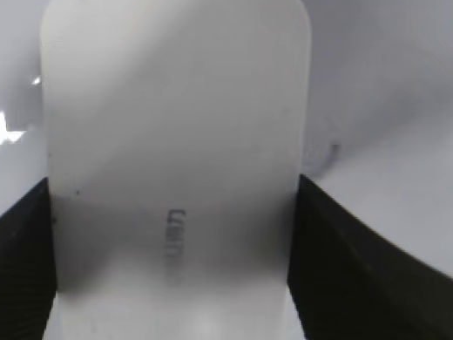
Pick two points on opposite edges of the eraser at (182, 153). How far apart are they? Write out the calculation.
Real size ≈ 6.1 cm
Edges: (48, 153), (300, 153)
Apparent size = 300 - 48 = 252 px
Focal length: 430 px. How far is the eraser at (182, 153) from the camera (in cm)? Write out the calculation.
Distance from the camera = focal length * real size / apparent size = 430 * 6.1 / 252 = 10.4 cm
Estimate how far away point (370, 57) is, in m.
0.135
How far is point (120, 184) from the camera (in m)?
0.105
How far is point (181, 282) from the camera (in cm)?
11.1
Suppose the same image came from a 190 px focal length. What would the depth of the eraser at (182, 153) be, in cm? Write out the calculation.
Distance from the camera = focal length * real size / apparent size = 190 * 6.1 / 252 = 4.6 cm
